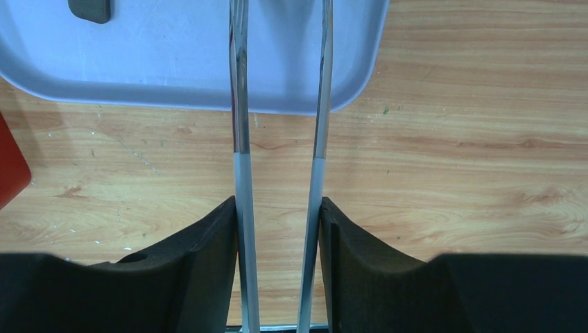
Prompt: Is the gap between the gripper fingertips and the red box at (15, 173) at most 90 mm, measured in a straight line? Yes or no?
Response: no

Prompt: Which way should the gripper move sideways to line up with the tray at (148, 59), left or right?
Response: left

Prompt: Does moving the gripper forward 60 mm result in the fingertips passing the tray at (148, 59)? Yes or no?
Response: no

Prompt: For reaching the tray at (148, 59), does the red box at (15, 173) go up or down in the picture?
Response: up

